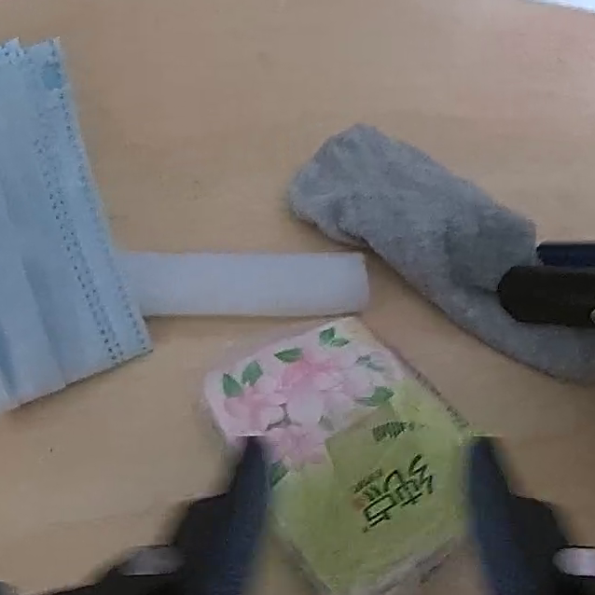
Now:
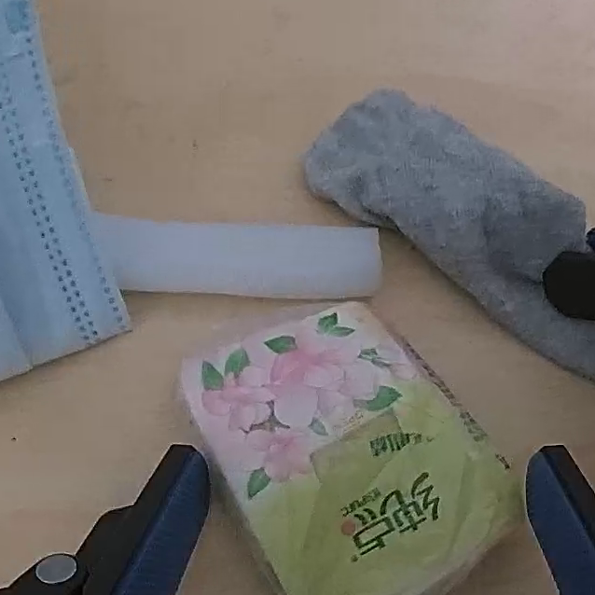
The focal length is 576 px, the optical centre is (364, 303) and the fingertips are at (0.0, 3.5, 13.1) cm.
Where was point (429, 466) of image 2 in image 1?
[422, 449]
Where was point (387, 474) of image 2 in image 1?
[388, 456]
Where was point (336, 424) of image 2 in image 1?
[341, 419]
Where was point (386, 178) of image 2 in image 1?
[361, 204]
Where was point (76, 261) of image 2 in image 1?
[105, 290]
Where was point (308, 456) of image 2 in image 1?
[319, 447]
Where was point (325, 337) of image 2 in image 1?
[326, 347]
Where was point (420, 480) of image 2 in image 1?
[415, 461]
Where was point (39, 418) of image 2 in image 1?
[72, 432]
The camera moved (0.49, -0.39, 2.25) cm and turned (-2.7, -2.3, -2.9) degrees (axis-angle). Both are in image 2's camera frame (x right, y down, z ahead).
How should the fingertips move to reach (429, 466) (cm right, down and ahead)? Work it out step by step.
Match in image 1: (422, 449)
Lens distortion: small
Without the rotation = (422, 449) rotated by (2.7, 2.3, 2.9) degrees = (438, 424)
Shift in y = 424 − 466 = -42 px
Pixels from centre = 424 − 303 = 121 px
Depth = (focal length × move down − pixels from centre × move ahead) ÷ shift = (576 × (-0.39) − 121 × 2.25) ÷ (-42) = (-224.64 − 272.25) ÷ (-42) = -496.89 ÷ (-42) = 11.8 cm
Right of the camera = (x − centre x) × depth ÷ focal length = (429 − 364) × 11.8 ÷ 576 = 1.3 cm
Down from the camera = (y − centre y) × depth ÷ focal length = (466 − 303) × 11.8 ÷ 576 = 3.3 cm
Offset = (right, down, depth) − fingertips = (1.3, 3.3, 11.8) − (0.0, 3.5, 13.1) = (1.3, -0.2, -1.3) cm
Between the fingers? yes
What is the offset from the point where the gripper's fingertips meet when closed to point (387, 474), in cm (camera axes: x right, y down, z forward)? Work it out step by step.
Match in image 1: (388, 456)
Lens distortion: small
Without the rotation = (388, 456) rotated by (2.7, 2.3, 2.9) degrees = (404, 429)
Shift in y = 429 − 474 = -45 px
Pixels from centre = 429 − 303 = 126 px
Depth = (focal length × move down − pixels from centre × move ahead) ÷ shift = (576 × (-0.39) − 126 × 2.25) ÷ (-45) = (-224.64 − 283.5) ÷ (-45) = -508.14 ÷ (-45) = 11.3 cm
Right of the camera = (x − centre x) × depth ÷ focal length = (387 − 364) × 11.3 ÷ 576 = 0.5 cm
Down from the camera = (y − centre y) × depth ÷ focal length = (474 − 303) × 11.3 ÷ 576 = 3.4 cm
Offset = (right, down, depth) − fingertips = (0.5, 3.4, 11.3) − (0.0, 3.5, 13.1) = (0.5, -0.1, -1.8) cm
Between the fingers? yes
